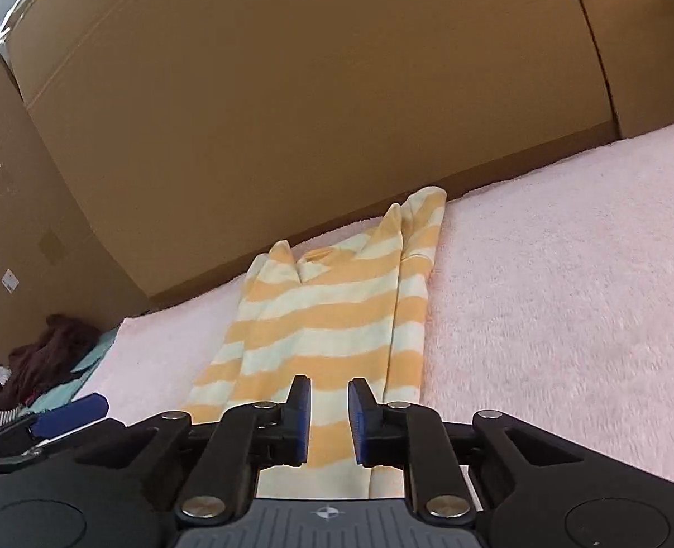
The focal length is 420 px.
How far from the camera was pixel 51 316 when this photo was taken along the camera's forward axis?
2.279 ft

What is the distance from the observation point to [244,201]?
1.536ft

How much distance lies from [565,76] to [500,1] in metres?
0.09

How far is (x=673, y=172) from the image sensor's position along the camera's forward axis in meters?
0.23

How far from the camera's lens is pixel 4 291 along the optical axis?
0.71 meters

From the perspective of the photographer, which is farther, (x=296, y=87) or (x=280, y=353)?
(x=296, y=87)

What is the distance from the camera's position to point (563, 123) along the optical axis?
1.133ft

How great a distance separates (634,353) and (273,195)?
392mm

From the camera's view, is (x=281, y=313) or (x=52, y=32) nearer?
(x=281, y=313)

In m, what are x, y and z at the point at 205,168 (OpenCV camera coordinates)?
(-0.151, -0.122, 0.449)

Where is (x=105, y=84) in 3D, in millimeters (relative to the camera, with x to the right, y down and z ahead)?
(-276, -231, 404)

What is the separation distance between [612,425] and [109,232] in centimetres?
59.2

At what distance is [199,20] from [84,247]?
0.41 m

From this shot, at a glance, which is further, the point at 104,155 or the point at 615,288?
the point at 104,155

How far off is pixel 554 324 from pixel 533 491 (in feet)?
0.49

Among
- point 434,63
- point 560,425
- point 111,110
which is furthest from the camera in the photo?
point 111,110

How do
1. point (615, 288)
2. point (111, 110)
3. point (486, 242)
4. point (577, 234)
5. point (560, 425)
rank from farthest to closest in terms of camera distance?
point (111, 110)
point (486, 242)
point (577, 234)
point (615, 288)
point (560, 425)

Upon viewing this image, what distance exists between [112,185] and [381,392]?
0.46 metres

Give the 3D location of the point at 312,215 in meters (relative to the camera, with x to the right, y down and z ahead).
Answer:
(-0.027, -0.066, 0.467)

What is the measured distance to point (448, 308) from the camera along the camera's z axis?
0.797ft

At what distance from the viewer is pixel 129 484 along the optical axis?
0.06 metres

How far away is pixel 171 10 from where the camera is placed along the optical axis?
1.145 feet

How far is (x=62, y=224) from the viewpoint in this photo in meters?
0.56
